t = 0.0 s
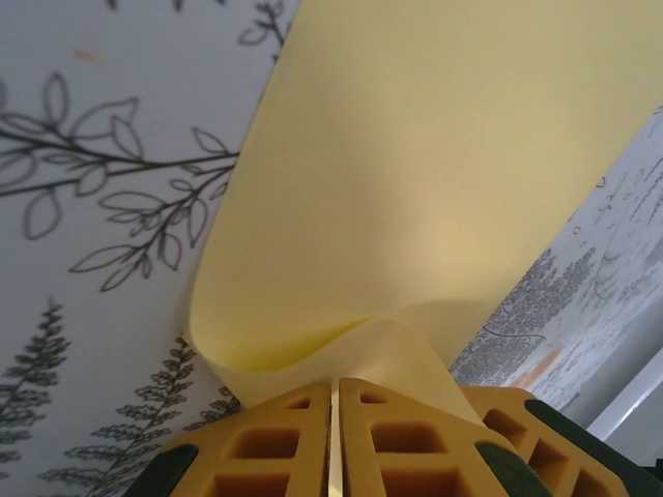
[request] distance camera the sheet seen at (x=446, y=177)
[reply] 7 centimeters
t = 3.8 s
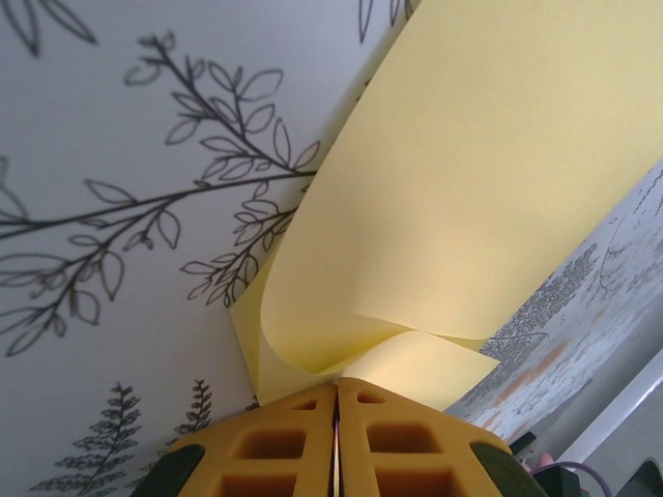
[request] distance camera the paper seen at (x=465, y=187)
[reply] 7 centimeters
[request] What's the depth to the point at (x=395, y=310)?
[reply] 8 centimeters
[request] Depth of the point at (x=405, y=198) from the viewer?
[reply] 7 centimeters
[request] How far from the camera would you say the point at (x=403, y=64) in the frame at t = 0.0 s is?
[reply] 5 centimeters
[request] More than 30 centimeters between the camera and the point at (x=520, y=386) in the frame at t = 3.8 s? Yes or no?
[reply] No
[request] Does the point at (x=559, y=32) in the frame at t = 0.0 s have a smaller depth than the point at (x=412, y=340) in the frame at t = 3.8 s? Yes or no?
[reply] Yes
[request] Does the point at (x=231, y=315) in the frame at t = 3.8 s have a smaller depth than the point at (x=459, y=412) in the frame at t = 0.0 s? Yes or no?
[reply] Yes
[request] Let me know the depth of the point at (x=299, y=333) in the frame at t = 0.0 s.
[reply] 7 centimeters
